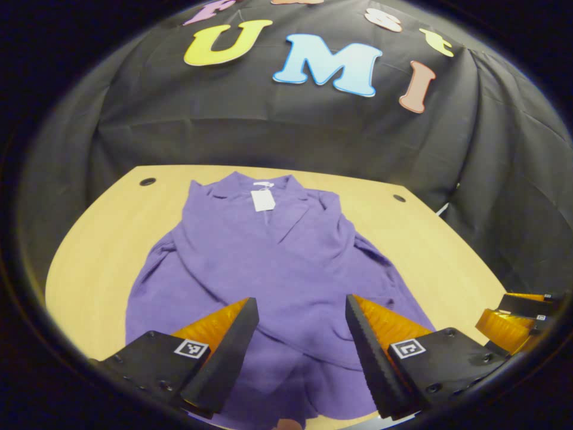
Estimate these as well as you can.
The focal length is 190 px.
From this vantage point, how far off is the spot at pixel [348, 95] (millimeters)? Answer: Approx. 577mm.
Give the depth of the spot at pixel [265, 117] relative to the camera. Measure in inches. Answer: Approx. 25.3in.
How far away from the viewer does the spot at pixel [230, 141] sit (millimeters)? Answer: Approx. 691mm.
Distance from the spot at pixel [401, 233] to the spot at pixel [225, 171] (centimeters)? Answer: Approx. 63.6cm.
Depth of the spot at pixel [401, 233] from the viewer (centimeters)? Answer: Approx. 47.0cm.
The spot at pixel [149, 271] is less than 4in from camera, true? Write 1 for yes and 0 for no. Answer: 0
